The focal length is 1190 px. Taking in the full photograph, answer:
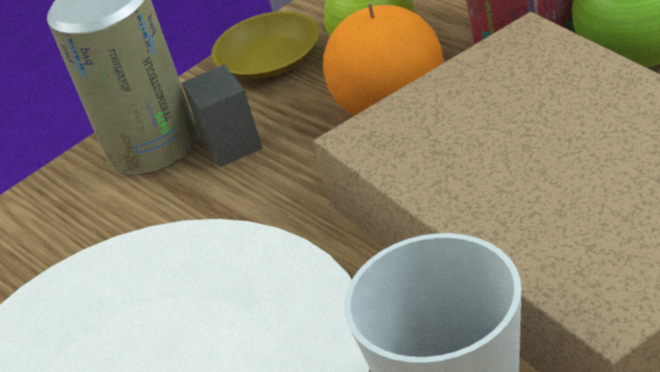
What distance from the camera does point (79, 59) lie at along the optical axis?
752mm

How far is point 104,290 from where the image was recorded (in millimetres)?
713

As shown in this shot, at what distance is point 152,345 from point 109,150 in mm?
177

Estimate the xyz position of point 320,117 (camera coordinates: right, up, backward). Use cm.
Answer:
(-0.7, 4.7, -81.9)

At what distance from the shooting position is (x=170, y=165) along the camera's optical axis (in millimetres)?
811

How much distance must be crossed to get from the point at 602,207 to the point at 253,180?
25.4 cm

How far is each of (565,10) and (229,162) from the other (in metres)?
0.245

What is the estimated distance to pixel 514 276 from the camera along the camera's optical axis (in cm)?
53.2

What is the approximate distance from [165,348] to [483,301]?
198mm

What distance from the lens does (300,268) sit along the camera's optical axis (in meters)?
0.684

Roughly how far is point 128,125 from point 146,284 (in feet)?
0.400

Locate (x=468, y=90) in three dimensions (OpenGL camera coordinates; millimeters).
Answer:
(83, 57, -716)

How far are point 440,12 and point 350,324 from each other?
1.353 feet

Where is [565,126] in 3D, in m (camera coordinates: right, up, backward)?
(0.133, 0.033, -0.669)

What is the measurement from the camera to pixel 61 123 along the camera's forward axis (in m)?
2.343

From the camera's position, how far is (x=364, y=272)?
1.823ft

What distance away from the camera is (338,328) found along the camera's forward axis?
0.641 meters

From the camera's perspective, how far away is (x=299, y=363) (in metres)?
0.636
